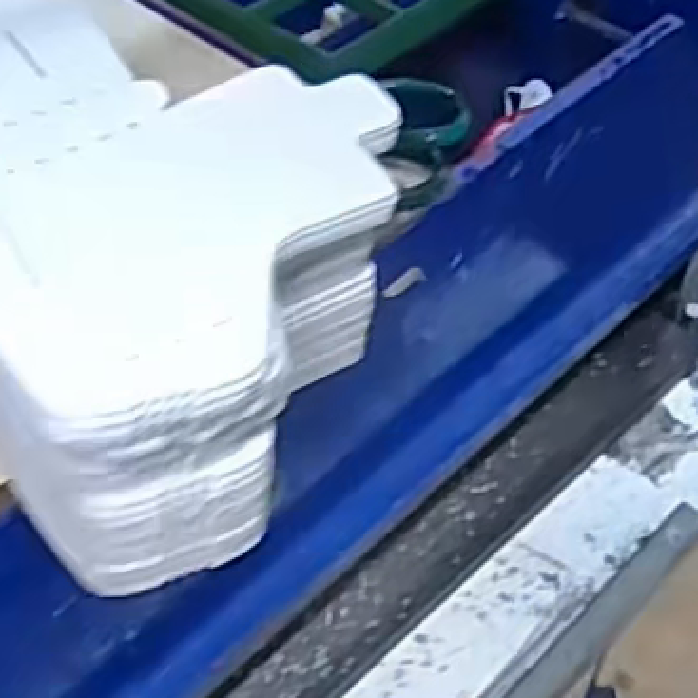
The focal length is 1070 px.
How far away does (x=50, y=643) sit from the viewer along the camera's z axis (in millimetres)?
495

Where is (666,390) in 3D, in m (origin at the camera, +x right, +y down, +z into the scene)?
(0.258, 0.034, 0.869)

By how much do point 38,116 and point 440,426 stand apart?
0.336 meters

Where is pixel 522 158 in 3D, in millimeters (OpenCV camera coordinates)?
(91, -100, 562)

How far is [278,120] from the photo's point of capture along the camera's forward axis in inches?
16.09

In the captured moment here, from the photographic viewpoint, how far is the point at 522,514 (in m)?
0.784

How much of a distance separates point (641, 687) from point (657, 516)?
3.569 feet

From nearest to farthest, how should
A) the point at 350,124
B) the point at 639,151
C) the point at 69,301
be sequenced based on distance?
1. the point at 69,301
2. the point at 350,124
3. the point at 639,151

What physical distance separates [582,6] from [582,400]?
299 mm

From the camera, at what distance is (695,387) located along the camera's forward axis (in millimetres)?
878

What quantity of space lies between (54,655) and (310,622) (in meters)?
0.240

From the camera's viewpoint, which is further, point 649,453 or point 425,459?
point 649,453

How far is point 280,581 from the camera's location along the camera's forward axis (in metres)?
0.595

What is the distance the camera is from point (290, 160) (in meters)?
0.396

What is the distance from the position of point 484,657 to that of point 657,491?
193 mm

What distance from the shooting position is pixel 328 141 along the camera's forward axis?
399mm

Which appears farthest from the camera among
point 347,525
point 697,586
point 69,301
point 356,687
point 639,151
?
point 697,586

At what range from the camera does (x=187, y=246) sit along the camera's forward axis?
37.4 centimetres

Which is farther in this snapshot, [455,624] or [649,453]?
[649,453]

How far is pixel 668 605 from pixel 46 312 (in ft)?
5.465

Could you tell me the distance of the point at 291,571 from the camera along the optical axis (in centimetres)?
59.9

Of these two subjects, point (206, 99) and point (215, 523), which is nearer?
point (215, 523)

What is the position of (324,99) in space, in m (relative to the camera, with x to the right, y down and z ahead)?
(-0.010, -0.097, 0.413)
